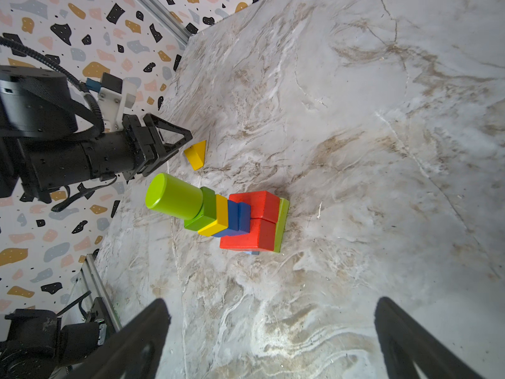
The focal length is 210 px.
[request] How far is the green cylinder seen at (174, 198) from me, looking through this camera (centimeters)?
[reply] around 17.2 cm
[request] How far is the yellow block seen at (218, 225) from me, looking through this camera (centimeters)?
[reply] around 20.2 cm
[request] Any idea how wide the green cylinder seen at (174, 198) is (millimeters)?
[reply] around 28 mm
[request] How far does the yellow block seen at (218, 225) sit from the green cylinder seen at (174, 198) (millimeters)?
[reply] around 49 mm
